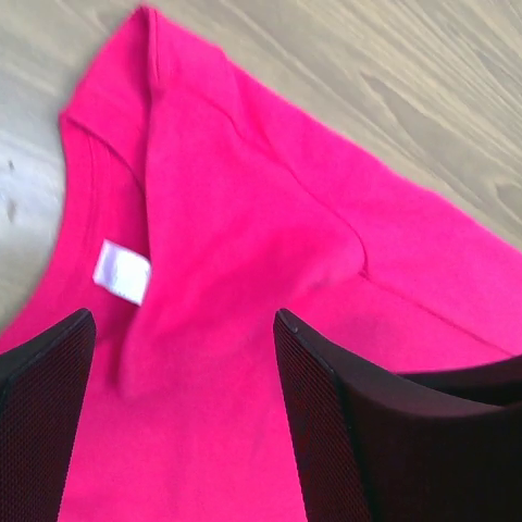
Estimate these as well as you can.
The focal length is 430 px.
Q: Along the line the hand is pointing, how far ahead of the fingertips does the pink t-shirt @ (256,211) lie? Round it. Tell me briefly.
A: 0.14 m more.
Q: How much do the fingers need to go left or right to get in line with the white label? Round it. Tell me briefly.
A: Probably 0.04 m to the left.
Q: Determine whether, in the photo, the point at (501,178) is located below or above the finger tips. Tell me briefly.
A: The point at (501,178) appears above the finger tips in the photo.
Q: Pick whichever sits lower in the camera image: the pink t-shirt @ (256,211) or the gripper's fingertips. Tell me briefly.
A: In the camera image, the gripper's fingertips appear lower than the pink t-shirt @ (256,211).
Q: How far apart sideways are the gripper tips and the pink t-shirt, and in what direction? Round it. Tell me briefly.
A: From here, 0.05 m to the right.
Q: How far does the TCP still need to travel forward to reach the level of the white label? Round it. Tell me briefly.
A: Estimated 0.08 m.
